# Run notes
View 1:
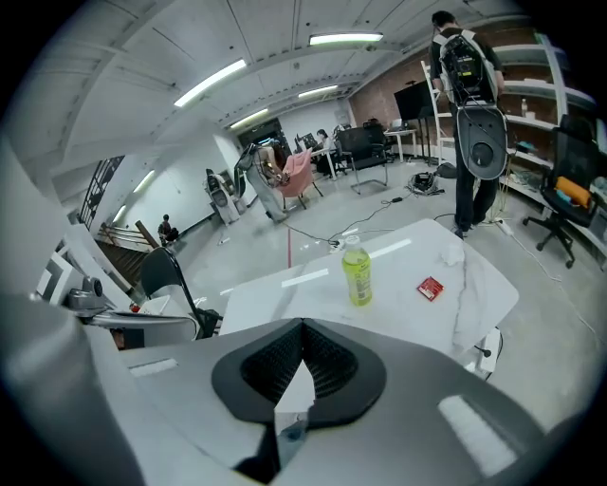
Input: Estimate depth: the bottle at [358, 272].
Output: 0.289 m
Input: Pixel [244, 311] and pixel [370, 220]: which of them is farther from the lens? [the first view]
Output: pixel [370, 220]
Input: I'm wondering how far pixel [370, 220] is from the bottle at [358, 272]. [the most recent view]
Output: 1.314 m
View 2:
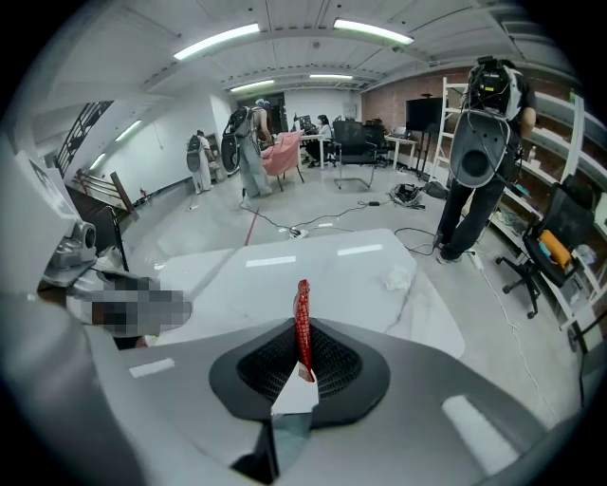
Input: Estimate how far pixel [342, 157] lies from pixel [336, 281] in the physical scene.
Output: 2.023 m
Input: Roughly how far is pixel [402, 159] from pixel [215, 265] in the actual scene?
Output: 4.556 m
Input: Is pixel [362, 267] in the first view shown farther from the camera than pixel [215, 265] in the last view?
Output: no
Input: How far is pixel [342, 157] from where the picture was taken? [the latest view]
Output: 1.796 m
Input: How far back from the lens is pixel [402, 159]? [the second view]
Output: 3.011 m
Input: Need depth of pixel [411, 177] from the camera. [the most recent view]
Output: 2.382 m
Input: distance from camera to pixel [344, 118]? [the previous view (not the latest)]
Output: 4.486 m
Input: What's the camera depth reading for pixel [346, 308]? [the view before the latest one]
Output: 0.391 m
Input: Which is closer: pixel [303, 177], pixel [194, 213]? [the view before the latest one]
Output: pixel [303, 177]
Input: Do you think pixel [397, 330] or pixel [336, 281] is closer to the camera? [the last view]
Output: pixel [397, 330]
